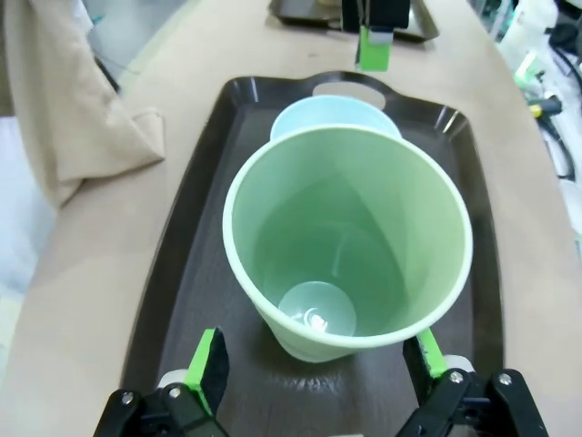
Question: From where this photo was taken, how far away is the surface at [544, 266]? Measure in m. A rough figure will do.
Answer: Roughly 0.28 m.

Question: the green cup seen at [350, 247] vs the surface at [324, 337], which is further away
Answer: The green cup seen at [350, 247].

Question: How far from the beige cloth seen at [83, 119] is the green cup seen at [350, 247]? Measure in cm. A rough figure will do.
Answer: Roughly 26 cm.

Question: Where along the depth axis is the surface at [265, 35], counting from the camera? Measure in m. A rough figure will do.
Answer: Roughly 0.46 m.

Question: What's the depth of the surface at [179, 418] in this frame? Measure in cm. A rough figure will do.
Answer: Roughly 8 cm.

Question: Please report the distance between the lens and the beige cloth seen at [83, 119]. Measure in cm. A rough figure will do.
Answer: Roughly 26 cm.

